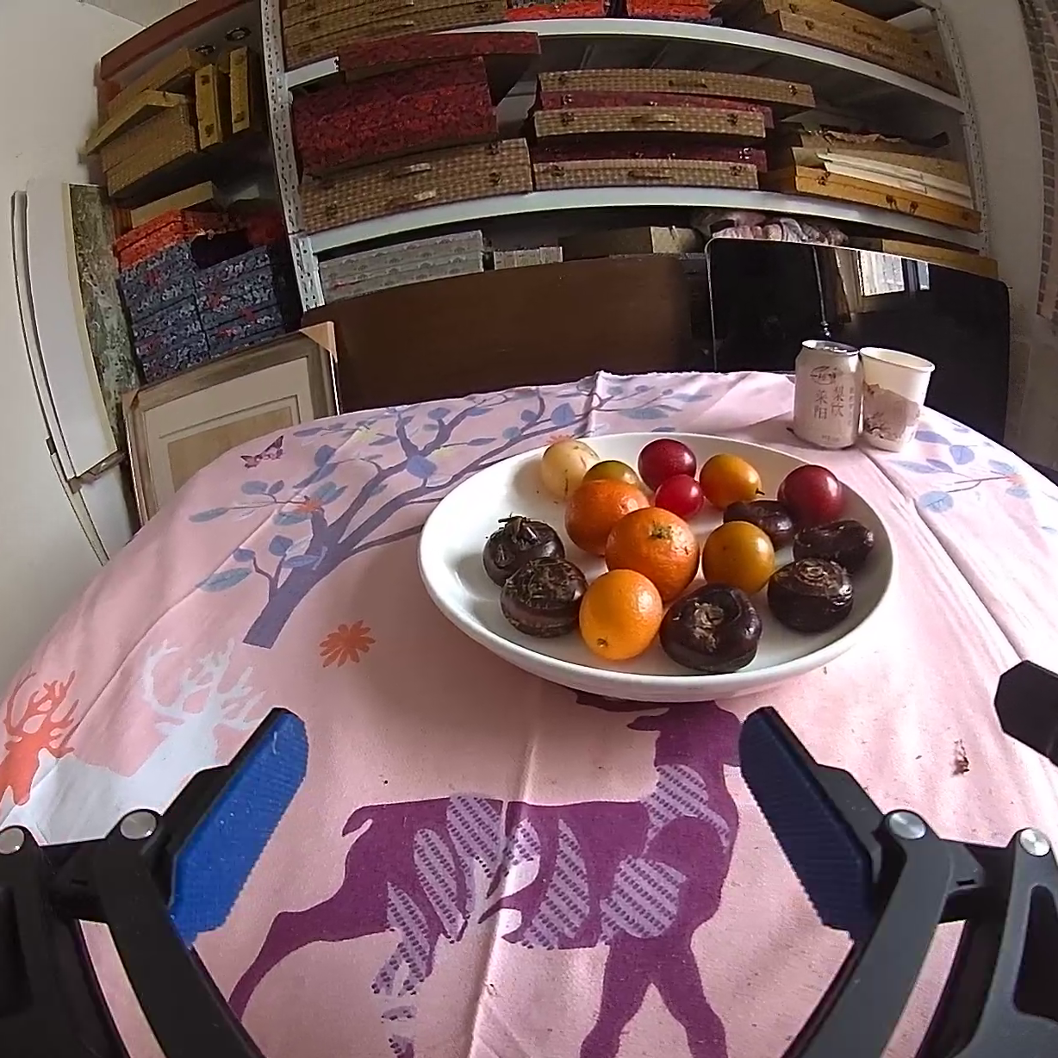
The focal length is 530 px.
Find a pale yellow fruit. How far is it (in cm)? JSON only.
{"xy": [564, 464], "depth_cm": 34.2}
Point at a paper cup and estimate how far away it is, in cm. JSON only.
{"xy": [895, 379], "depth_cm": 35.2}
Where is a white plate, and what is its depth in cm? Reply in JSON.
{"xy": [454, 534], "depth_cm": 30.3}
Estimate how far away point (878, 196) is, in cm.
83.7
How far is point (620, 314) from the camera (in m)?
1.082
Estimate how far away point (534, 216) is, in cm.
113.9
